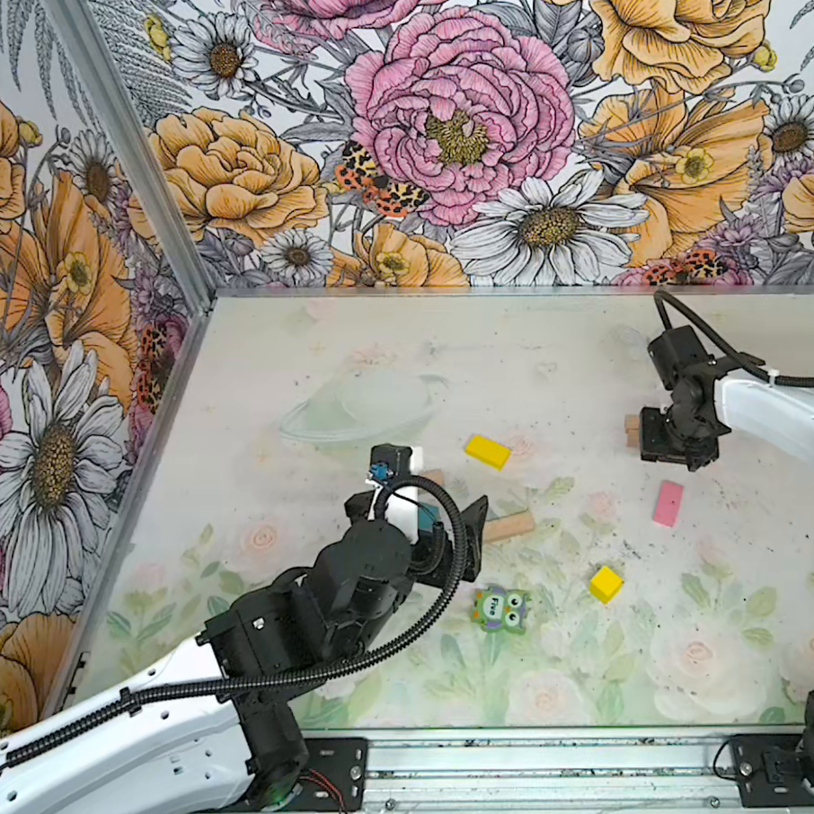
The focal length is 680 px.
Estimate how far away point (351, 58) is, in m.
0.949
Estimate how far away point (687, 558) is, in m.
0.923
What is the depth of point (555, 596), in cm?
88.9
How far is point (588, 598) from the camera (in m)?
0.889
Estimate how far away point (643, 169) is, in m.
1.086
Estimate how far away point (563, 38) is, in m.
0.927
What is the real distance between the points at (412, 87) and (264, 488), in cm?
62.0
